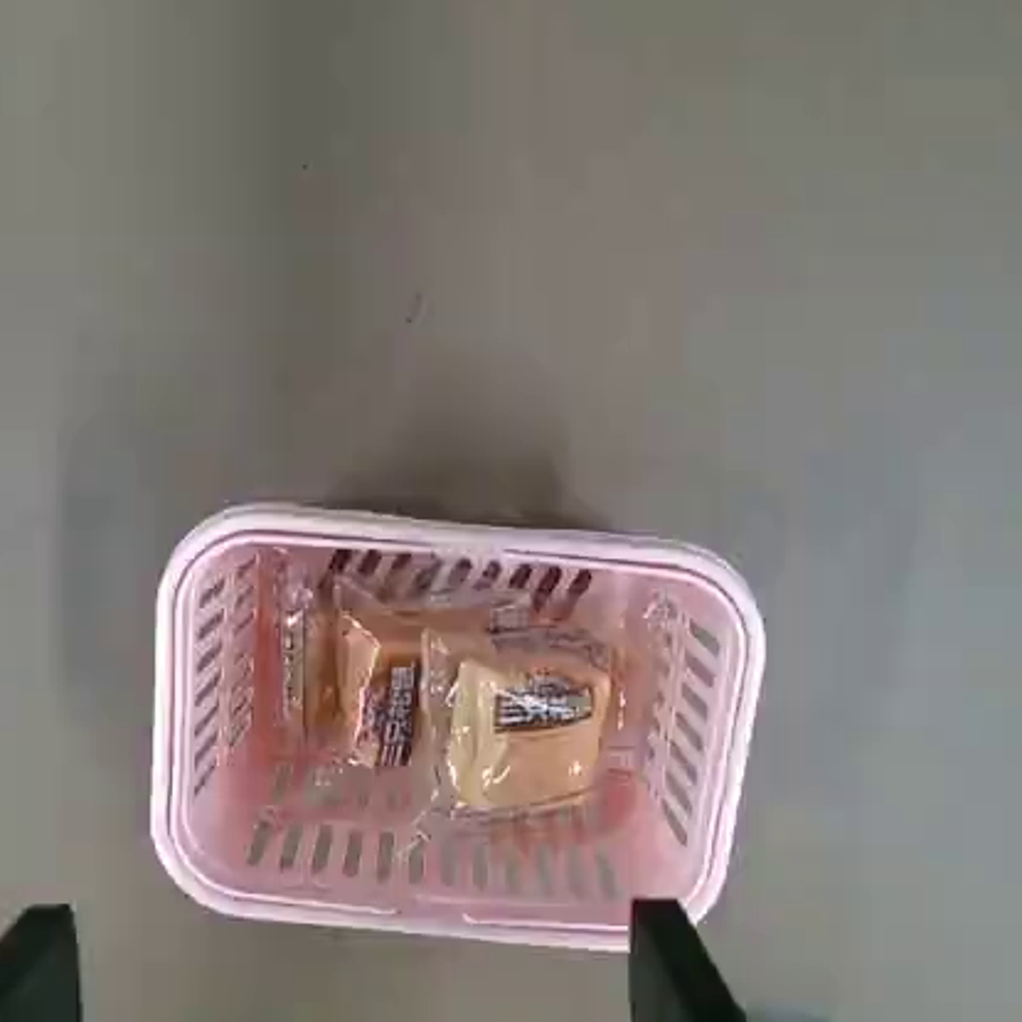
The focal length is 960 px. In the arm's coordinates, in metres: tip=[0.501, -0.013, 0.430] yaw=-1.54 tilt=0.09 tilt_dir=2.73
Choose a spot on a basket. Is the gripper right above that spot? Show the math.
Basket: at (456, 715)
Where the gripper would land: (428, 527)
Offset right in the image ≈ 0.017 m
Offset up in the image ≈ -0.079 m
Image right, in the arm's axes = (cos(yaw), sin(yaw)) = (cos(-1.54), sin(-1.54)) = (0.031, -1.000)
Image up, in the arm's axes = (-sin(yaw), cos(yaw)) = (1.000, 0.031)
Move = offset right × image right + offset up × image up = 0.017 × (0.031, -1.000) + (-0.079) × (1.000, 0.031) = (-0.078, -0.019) m
Goal = tip + move = (0.501, -0.013) + (-0.078, -0.019) = (0.423, -0.032) m
Length of the move = √((-0.078)² + (-0.019)²) = 0.080 m
Lined up (within 0.02 m)? 0.080 ≥ 0.02, so no
